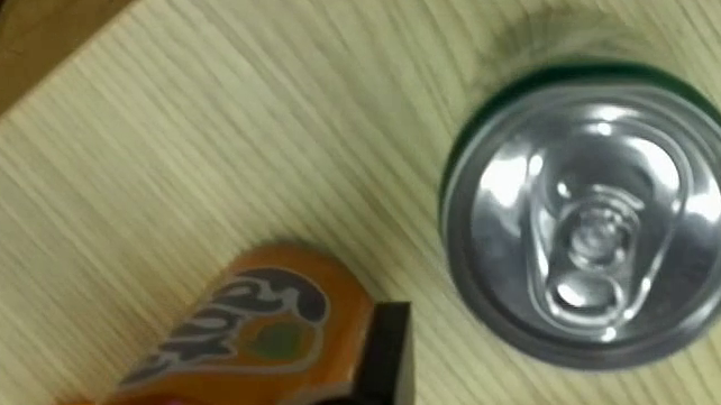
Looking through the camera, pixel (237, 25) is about 25.1 cm away.
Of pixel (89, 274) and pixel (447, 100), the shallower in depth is pixel (447, 100).
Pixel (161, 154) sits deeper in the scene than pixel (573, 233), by 9.0 cm.
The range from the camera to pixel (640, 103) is 16.6 cm.
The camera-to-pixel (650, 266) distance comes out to 17.6 cm.
